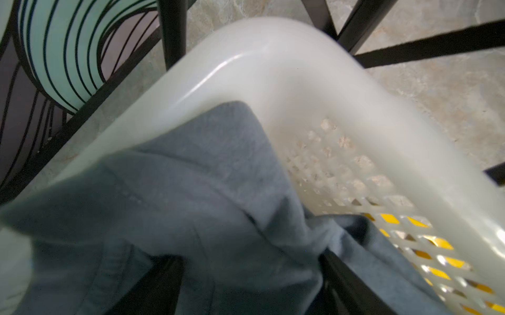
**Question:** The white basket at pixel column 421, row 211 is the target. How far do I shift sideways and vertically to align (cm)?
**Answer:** Right: 7.2 centimetres, then up: 3.6 centimetres.

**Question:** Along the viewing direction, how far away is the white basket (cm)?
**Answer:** 7.4 centimetres.

